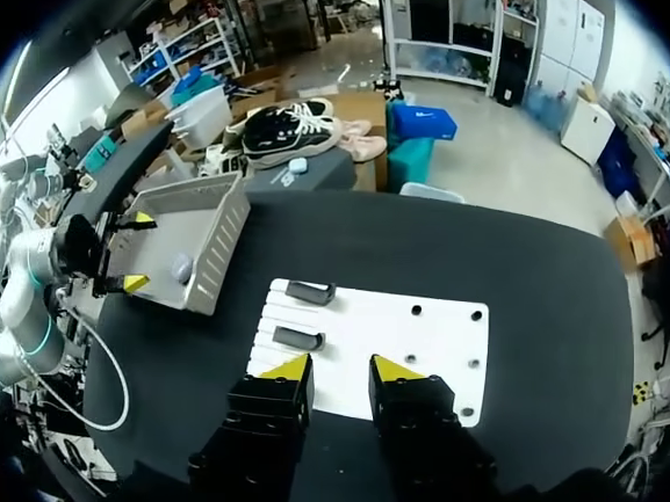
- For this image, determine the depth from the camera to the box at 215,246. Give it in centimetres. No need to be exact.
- approx. 34 centimetres
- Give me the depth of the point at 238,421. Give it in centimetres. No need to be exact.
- approx. 6 centimetres
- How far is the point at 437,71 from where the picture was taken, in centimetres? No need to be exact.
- approx. 211 centimetres
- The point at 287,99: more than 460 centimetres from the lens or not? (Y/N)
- N
